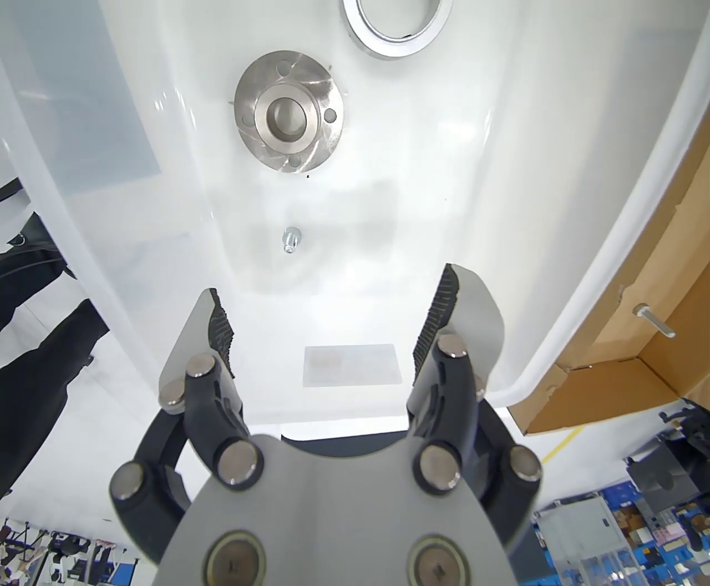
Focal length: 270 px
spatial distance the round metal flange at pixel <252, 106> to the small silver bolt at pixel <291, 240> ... 3.0 inches
